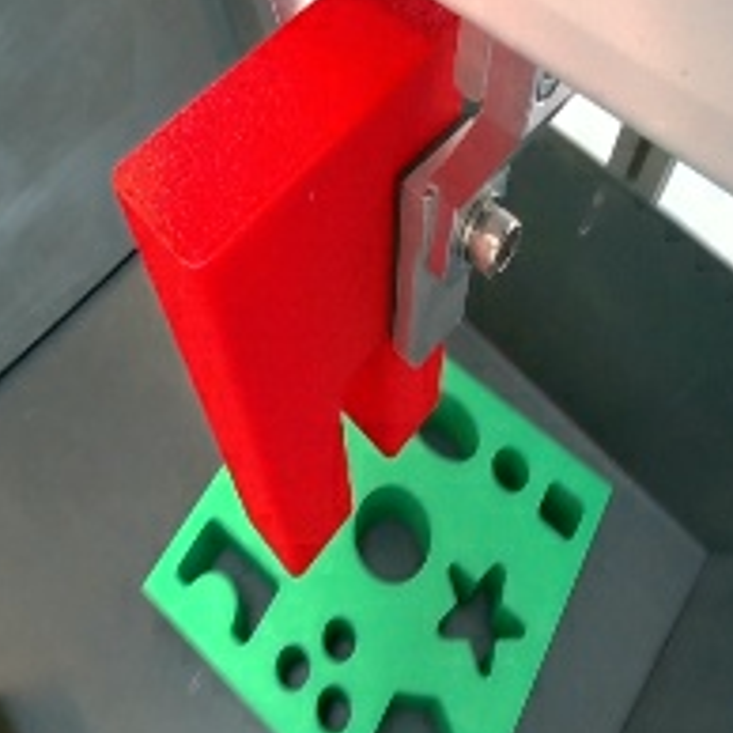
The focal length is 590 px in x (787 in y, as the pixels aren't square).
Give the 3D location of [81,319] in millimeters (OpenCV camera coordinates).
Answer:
(-253, -31, 516)

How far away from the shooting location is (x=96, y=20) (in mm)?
518

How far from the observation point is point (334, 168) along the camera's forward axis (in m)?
0.108

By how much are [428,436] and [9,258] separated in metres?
0.368

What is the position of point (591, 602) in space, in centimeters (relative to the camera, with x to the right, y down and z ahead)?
(16.4, 13.0, 42.9)

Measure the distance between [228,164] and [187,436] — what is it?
0.396 m

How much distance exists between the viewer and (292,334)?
0.399 feet

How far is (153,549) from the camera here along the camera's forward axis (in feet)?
1.438

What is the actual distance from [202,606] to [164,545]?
0.082 meters

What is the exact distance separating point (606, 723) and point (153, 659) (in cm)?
31.6

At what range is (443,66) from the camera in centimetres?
11.7

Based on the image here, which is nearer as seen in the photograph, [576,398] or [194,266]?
[194,266]

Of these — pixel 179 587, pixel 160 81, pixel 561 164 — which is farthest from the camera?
pixel 160 81

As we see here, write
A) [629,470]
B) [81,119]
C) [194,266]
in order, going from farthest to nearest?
[81,119] > [629,470] > [194,266]

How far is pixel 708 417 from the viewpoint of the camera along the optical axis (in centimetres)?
40.6

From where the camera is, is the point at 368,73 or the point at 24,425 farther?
the point at 24,425

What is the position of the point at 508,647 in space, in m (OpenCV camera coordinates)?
(0.089, 0.133, 0.368)

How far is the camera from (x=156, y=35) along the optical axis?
546 mm

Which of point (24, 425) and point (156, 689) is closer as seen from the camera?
point (156, 689)

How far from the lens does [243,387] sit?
0.119m

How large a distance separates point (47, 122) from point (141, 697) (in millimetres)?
365

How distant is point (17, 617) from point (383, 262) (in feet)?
1.360

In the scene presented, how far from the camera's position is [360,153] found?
11.2 cm
